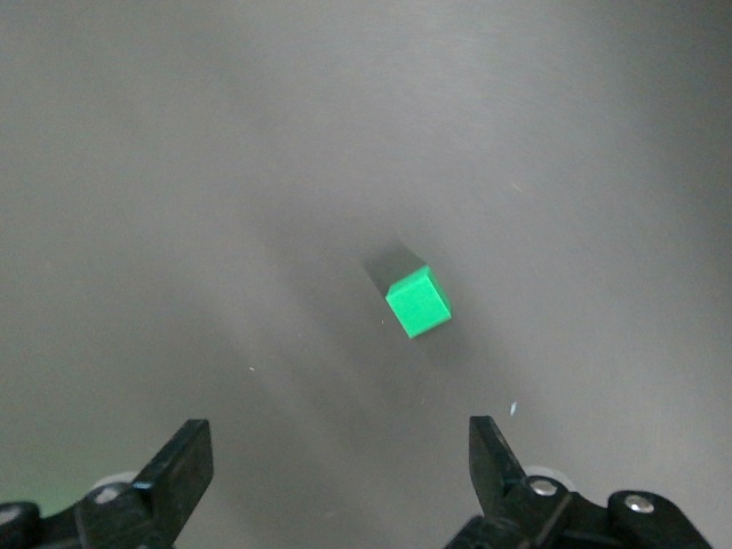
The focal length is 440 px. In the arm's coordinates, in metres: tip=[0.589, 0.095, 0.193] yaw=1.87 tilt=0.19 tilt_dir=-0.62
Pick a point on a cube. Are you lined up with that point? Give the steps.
Cube: at (418, 302)
Where the gripper would land: (394, 306)
Error right in the picture ≈ 0.020 m
Error up in the picture ≈ 0.014 m
Picture right, in the arm's axes = (cos(yaw), sin(yaw)) = (cos(1.87), sin(1.87)) = (-0.295, 0.956)
Picture up, in the arm's axes = (-sin(yaw), cos(yaw)) = (-0.956, -0.295)
Move = error right × picture right + error up × picture up = 0.020 × (-0.295, 0.956) + 0.014 × (-0.956, -0.295) = (-0.019, 0.015) m
New position = tip + move = (0.589, 0.095) + (-0.019, 0.015) = (0.570, 0.110) m
Distance to move = √((-0.019)² + 0.015²) = 0.024 m
Lined up (within 0.02 m)? 0.024 ≥ 0.02, so no
